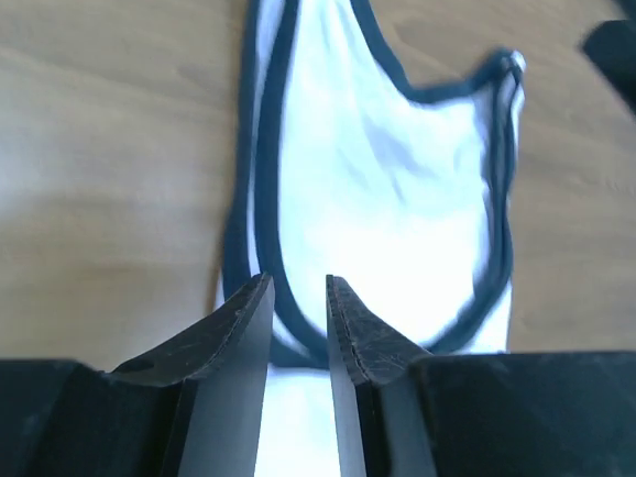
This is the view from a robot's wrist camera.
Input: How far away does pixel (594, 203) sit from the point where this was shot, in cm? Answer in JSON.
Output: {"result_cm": 46.5}
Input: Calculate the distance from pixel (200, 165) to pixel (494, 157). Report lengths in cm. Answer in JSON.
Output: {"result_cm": 24.9}
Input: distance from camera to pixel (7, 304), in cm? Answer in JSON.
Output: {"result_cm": 18.2}
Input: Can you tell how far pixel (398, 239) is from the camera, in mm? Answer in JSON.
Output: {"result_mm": 304}
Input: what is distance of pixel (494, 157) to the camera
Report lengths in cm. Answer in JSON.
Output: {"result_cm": 35.8}
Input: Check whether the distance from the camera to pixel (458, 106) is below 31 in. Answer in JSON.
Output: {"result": true}
